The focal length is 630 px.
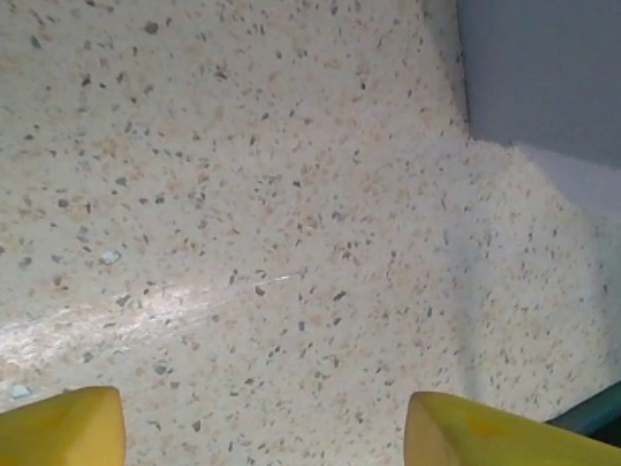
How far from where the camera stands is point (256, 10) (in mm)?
180

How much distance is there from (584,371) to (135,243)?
26.0 cm

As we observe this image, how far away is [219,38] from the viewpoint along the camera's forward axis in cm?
17.5

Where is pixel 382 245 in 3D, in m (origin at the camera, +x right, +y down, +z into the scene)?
(0.025, 0.004, 0.231)

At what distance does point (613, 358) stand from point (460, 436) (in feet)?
1.033

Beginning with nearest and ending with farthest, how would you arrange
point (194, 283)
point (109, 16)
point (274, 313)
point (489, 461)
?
1. point (489, 461)
2. point (109, 16)
3. point (194, 283)
4. point (274, 313)

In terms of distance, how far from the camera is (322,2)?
0.194 m

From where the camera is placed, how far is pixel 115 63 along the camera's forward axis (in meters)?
0.158

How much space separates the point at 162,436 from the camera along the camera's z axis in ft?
0.628

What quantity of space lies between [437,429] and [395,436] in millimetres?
186

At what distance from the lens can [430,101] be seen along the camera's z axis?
0.231 m

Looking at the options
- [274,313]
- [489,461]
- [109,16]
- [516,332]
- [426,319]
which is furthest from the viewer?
[516,332]

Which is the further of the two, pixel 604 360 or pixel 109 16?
pixel 604 360

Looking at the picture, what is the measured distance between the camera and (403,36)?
217mm

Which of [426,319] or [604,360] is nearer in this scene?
[426,319]

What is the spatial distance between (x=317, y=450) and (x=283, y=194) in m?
0.097

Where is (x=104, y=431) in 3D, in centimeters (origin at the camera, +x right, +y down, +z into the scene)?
(-2.7, 2.6, 8.3)

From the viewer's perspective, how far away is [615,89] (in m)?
0.192

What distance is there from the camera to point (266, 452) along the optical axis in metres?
0.218

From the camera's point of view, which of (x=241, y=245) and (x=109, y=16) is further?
(x=241, y=245)

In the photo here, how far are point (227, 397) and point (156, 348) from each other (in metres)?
0.033

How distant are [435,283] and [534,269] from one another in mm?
65

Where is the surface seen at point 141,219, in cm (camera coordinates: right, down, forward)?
(-4.7, -0.4, 17.2)
